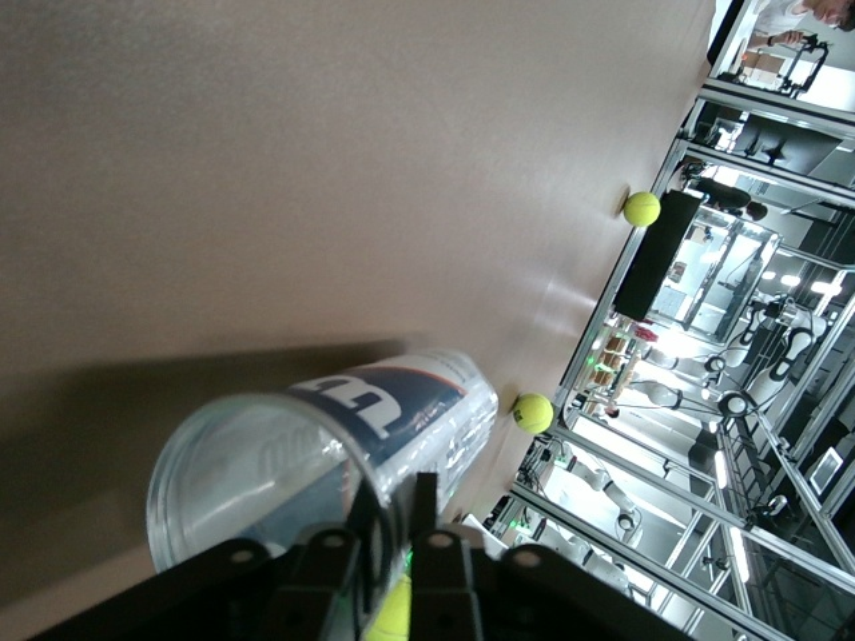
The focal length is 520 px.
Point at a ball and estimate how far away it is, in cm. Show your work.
Location: (532, 410)
Endpoints: (513, 413), (552, 413)
Apparent span = 552 − 513 = 39 px
Actual span ≈ 6.4 cm
Distance from the camera = focal length × actual span ÷ apparent span = 520 × 6.4 ÷ 39 = 85.3 cm
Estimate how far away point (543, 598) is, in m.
0.099
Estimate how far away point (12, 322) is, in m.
0.115
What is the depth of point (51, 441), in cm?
13.6
